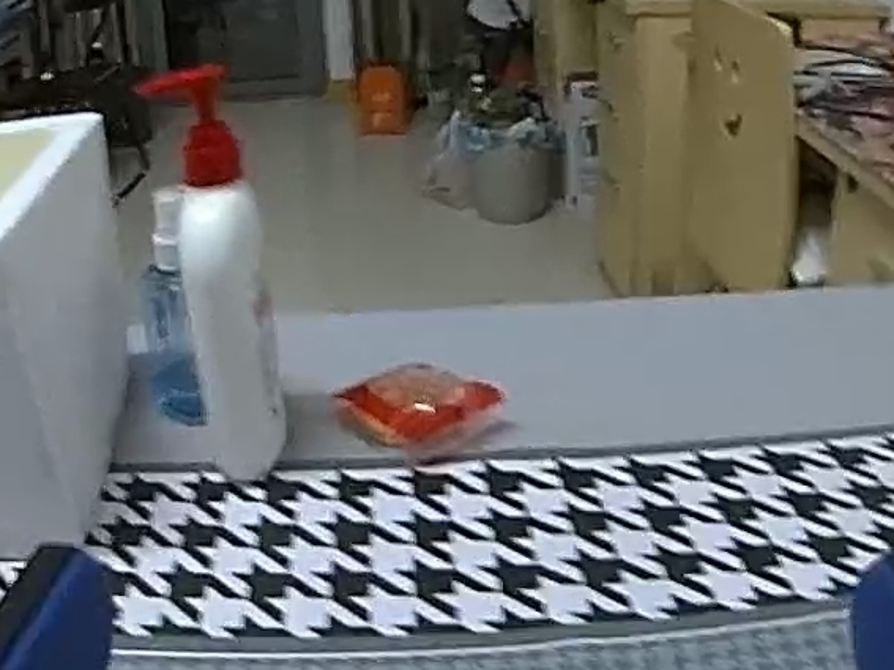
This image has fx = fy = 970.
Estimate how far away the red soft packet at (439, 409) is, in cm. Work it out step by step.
Real size: about 8.7 cm
Endpoints: (336, 409), (499, 409)
Size in the image = 499 - 336 = 163 px
Distance = focal length * real size / size in the image = 970 * 8.7 / 163 = 51.8 cm
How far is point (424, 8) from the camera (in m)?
3.54
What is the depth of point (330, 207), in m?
2.88
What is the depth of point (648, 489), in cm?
45.5
